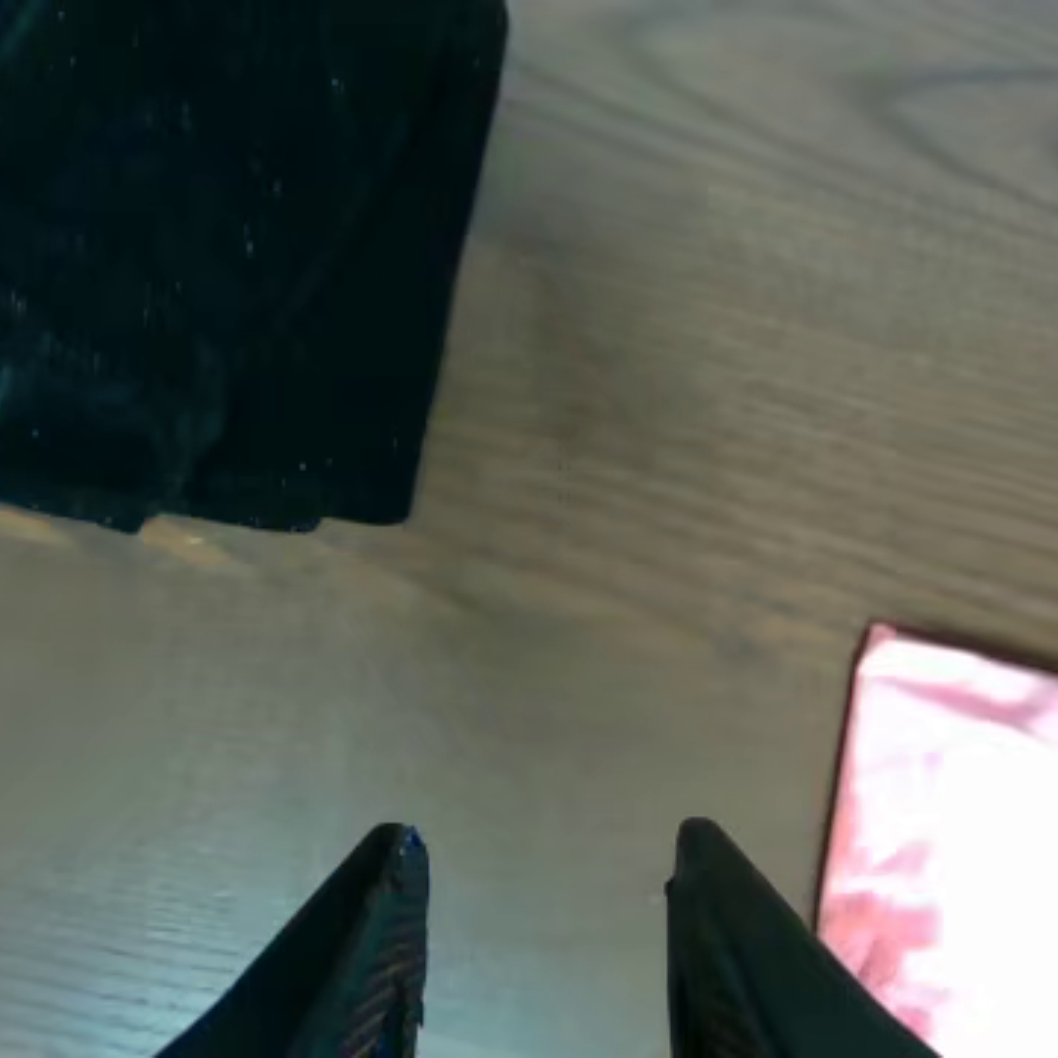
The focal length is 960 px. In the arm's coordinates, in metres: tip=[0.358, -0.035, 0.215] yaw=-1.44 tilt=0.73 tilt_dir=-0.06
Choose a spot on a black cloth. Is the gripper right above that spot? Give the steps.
Black cloth: at (86, 216)
Going straight down, the gripper lands at: (411, 809)
Gap right in the image ≈ -0.110 m
Gap up in the image ≈ 0.178 m
Image right, in the arm's axes = (cos(yaw), sin(yaw)) = (cos(-1.44), sin(-1.44)) = (0.130, -0.991)
Image up, in the arm's axes = (-sin(yaw), cos(yaw)) = (0.991, 0.130)
Move = gap right × image right + gap up × image up = -0.110 × (0.130, -0.991) + 0.178 × (0.991, 0.130) = (0.162, 0.132) m
Target = tip + move = (0.358, -0.035) + (0.162, 0.132) = (0.520, 0.097) m
Distance to move = √(0.162² + 0.132²) = 0.209 m
Lined up (within 0.02 m)? 0.209 ≥ 0.02, so no
